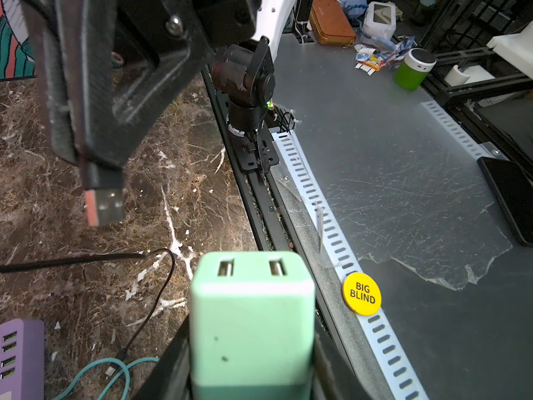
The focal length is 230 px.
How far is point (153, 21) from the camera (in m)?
0.10
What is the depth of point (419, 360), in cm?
27.5
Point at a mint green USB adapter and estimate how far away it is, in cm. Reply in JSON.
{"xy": [251, 290], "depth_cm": 6.8}
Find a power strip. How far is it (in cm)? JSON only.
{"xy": [3, 376], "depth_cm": 21.8}
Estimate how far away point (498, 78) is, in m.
0.56
